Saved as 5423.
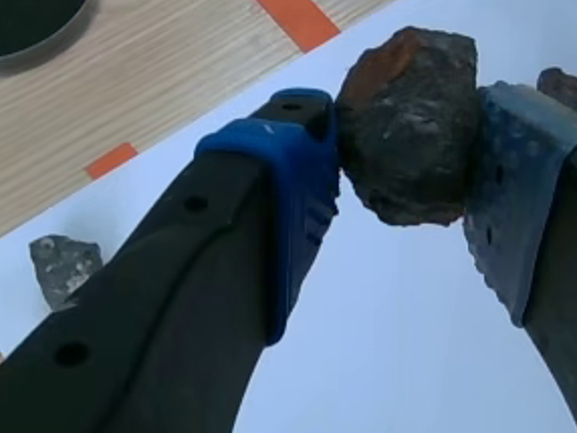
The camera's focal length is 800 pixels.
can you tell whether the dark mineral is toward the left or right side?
Right
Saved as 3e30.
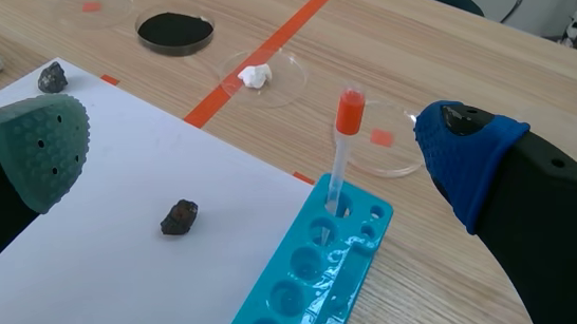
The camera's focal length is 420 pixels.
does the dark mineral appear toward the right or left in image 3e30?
Left
